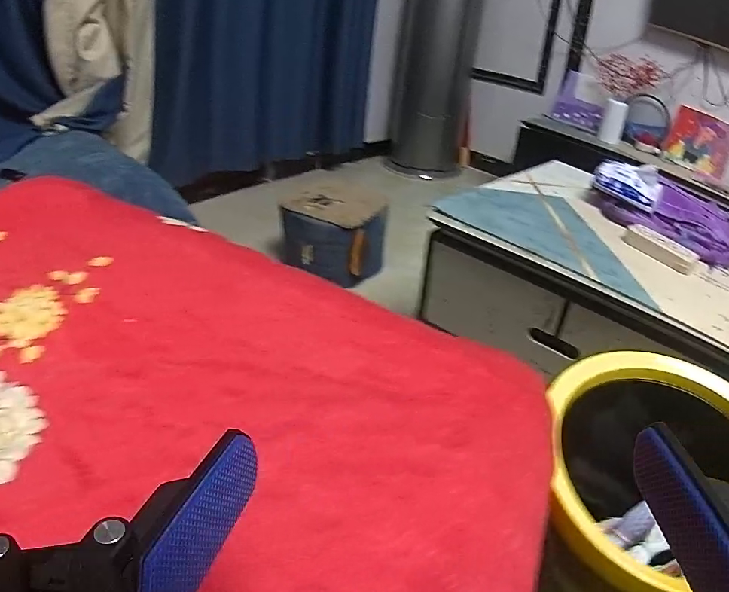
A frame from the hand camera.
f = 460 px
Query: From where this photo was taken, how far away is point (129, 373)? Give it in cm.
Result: Approximately 26cm.
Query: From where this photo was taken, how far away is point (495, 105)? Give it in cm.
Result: Approximately 231cm.
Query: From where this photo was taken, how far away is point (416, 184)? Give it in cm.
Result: Approximately 228cm.
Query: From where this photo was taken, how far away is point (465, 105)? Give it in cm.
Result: Approximately 227cm.
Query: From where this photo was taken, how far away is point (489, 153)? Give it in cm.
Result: Approximately 247cm.
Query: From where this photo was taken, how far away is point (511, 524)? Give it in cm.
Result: Approximately 20cm.
